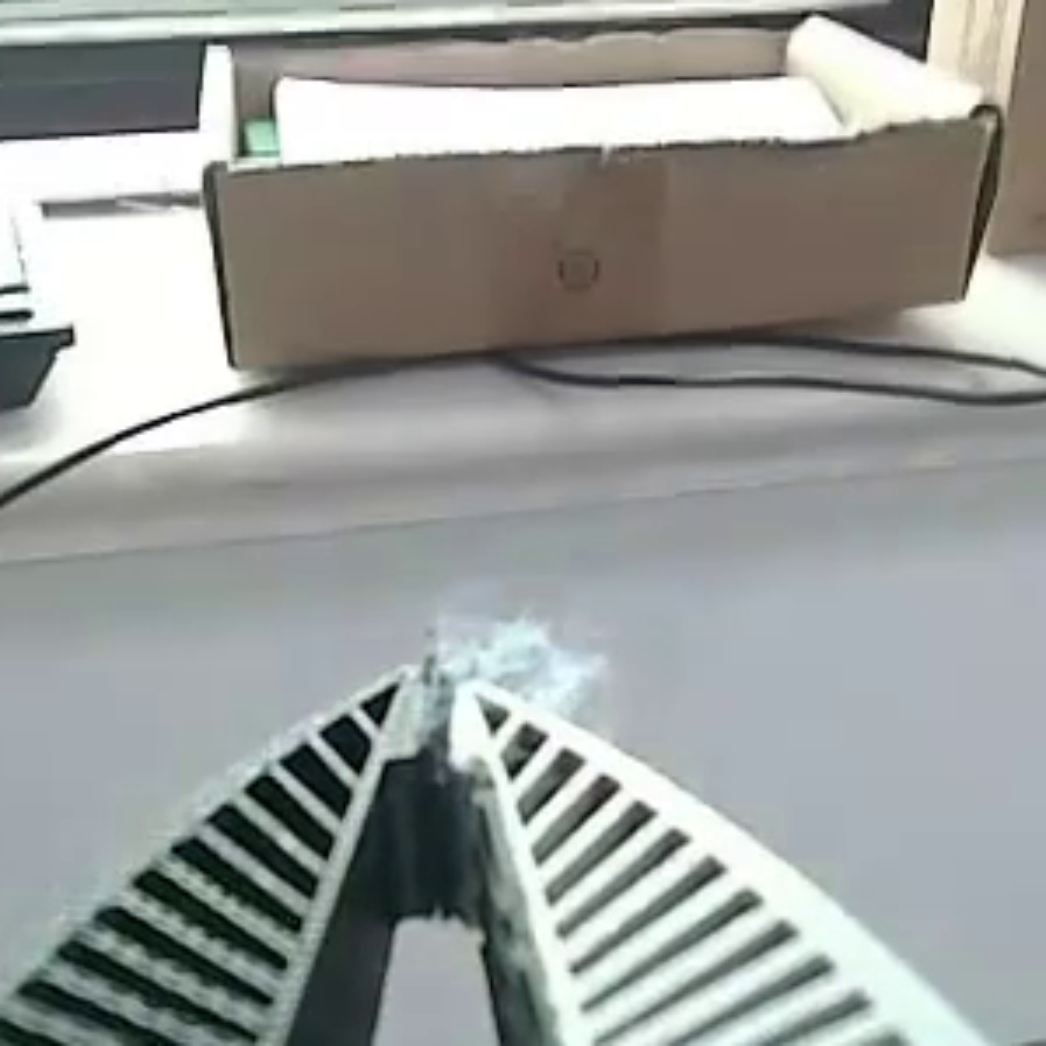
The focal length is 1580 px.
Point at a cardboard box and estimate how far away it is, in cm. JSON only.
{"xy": [564, 243], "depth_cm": 36.9}
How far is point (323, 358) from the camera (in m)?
0.369
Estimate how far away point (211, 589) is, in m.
0.392
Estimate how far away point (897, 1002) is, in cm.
9.2
